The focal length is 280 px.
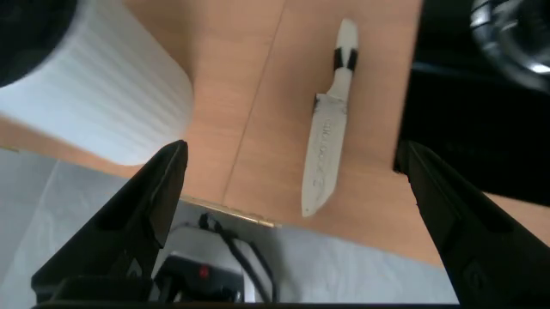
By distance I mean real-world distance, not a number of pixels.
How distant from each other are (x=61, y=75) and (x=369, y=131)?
0.34 meters

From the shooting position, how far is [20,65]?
0.20 m

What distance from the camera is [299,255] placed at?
1084 millimetres

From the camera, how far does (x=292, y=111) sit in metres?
0.40

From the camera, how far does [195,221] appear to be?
46.13 inches

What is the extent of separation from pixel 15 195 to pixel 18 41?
1.38 m

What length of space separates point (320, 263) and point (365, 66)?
859 millimetres

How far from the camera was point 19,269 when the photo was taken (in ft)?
4.36

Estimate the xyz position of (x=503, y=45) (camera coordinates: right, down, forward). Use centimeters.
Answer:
(31.8, -15.0, 38.1)

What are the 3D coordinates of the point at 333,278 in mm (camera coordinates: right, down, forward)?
(225, 467, 1047)

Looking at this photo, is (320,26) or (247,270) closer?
(320,26)

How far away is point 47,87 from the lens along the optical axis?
0.21m

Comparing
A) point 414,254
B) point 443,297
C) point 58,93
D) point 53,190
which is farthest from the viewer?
point 53,190

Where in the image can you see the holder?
[103,94]

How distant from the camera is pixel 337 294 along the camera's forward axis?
1034 millimetres

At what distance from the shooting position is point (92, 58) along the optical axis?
8.86 inches

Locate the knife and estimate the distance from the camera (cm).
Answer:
[329, 142], 36.7 cm

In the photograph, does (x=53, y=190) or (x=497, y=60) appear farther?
(x=53, y=190)

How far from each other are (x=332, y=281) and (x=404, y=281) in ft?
0.85
